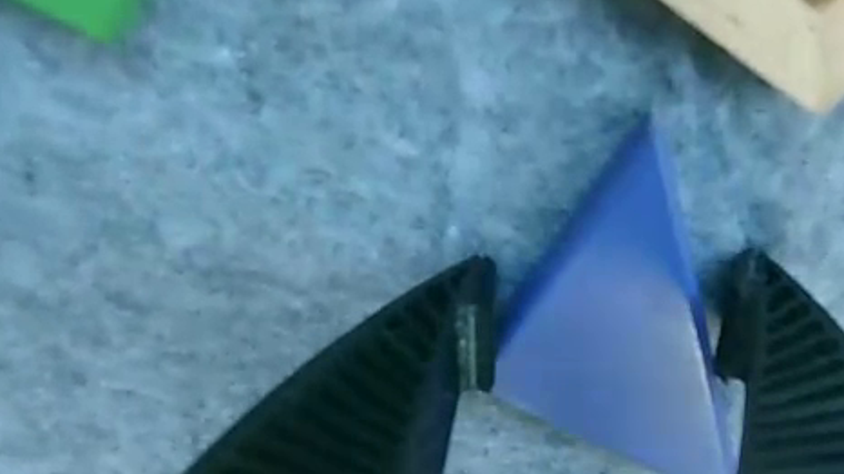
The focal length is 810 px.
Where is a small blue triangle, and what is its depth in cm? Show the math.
Location: (604, 357)
Edges: (498, 353), (701, 308)
Size in the image = sqrt((701 - 498)**2 + (353 - 308)**2) = 208 px
Actual size ~ 2.9 cm
Depth = focal length * actual size / size in the image = 810 * 2.9 / 208 = 11.3 cm
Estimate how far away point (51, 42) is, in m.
0.102
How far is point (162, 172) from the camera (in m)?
0.110
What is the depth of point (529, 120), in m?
0.105
